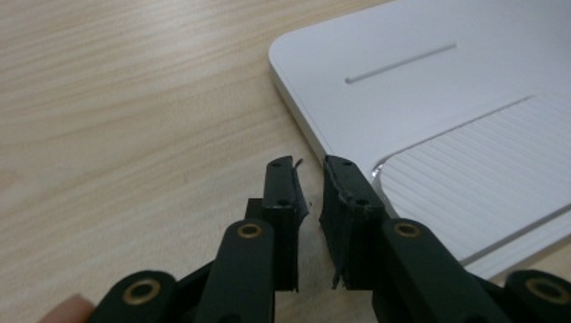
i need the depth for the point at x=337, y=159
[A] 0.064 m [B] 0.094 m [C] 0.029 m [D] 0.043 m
B
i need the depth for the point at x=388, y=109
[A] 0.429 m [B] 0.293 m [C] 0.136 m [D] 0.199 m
C
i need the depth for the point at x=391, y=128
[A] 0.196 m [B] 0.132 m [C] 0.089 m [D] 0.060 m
B
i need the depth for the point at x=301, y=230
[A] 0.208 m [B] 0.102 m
B
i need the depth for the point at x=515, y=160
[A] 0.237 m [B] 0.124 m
B
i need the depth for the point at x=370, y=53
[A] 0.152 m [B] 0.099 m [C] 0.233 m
A
